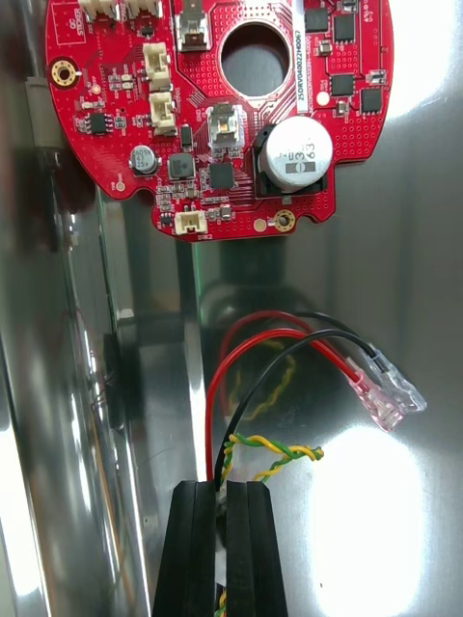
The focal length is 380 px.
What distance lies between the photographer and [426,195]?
109mm

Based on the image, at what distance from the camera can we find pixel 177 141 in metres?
0.101

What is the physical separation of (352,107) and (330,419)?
0.304 ft

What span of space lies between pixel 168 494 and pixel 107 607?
0.145 feet

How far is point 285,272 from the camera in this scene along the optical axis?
116mm

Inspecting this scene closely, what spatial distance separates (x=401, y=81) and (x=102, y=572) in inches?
7.05

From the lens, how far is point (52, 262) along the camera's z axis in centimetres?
11.0

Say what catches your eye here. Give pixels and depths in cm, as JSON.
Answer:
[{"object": "circuit board", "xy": [221, 106], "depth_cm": 9.8}]

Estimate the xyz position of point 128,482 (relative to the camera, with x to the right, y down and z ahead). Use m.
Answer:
(-0.033, 0.060, 0.131)

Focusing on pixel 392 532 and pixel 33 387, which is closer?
pixel 33 387

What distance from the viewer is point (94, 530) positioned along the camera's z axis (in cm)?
12.5

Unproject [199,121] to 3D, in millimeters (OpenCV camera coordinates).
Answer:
(-6, -49, 100)

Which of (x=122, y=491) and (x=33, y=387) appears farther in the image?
(x=122, y=491)

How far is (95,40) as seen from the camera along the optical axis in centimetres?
9.5

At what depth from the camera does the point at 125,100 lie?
0.322 ft

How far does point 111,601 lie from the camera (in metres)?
0.132

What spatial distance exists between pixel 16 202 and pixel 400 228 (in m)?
0.106
